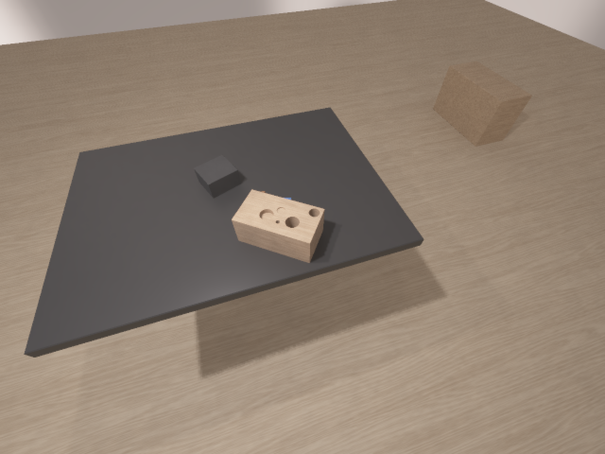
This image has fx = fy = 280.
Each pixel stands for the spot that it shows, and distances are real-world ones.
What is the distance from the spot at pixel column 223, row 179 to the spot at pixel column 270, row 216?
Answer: 20 cm.
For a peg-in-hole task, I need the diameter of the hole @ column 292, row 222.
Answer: 3 cm.
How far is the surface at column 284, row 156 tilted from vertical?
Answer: 90°.
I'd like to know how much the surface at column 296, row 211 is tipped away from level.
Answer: 1°.
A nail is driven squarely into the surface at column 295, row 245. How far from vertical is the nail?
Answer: 90°.
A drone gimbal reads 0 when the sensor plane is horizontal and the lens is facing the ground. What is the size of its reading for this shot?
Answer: 37°.
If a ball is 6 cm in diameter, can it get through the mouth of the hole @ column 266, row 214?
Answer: No.
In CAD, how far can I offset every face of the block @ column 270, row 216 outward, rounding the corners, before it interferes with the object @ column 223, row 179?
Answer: 11 cm.
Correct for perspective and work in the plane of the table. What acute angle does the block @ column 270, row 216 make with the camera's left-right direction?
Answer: 20°.
